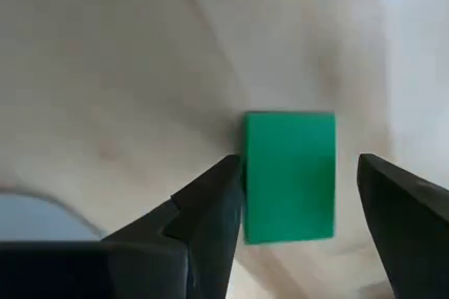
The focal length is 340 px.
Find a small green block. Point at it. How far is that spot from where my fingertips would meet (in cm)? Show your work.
Where the fingertips would meet: at (308, 170), depth ≈ 10.9 cm
Small green block: at (290, 176), depth ≈ 11.2 cm
Ahead = object depth - fingertip depth = 11.2 - 10.9 = 0.3 cm
Right of the fingertips ≈ -0.6 cm
Down from the fingertips ≈ 0.3 cm
Total distance = √(ahead² + right² + down²) = √(0.3² + (-0.6)² + 0.3²) = 0.7 cm
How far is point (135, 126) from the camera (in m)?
0.105
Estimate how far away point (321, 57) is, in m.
0.099
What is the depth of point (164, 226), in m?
0.063
